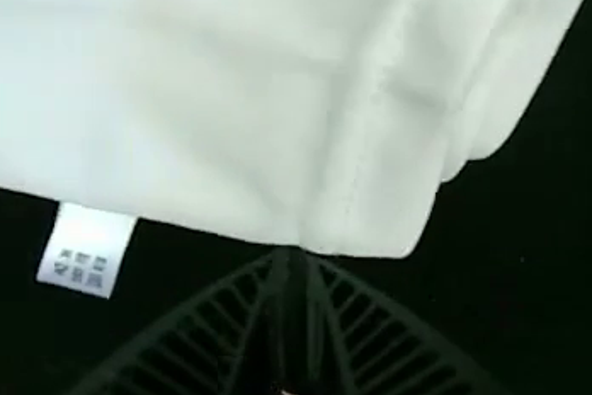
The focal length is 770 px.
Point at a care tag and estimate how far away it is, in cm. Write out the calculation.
Location: (80, 264)
Opposite edges: (49, 237), (120, 261)
Size in the image = √((120 − 49)² + (261 − 237)²) = 75 px
Physical size ≈ 2.0 cm
Depth = focal length × physical size / size in the image = 770 × 2.0 / 75 = 20.5 cm
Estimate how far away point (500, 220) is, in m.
0.194
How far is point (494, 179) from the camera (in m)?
0.185
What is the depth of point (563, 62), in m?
0.163
